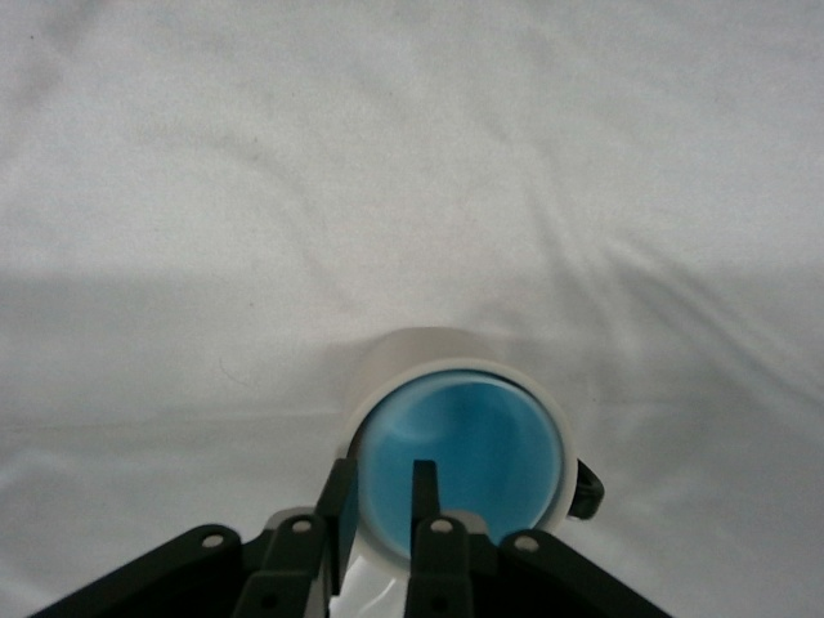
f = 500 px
Q1. Operator question: is the white cloth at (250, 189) to the gripper's left in this view? Answer yes or no.
A1. yes

Q2. Seen from my wrist camera, is the white cloth above or below my line, and how far?
A2. up by 11.6 centimeters

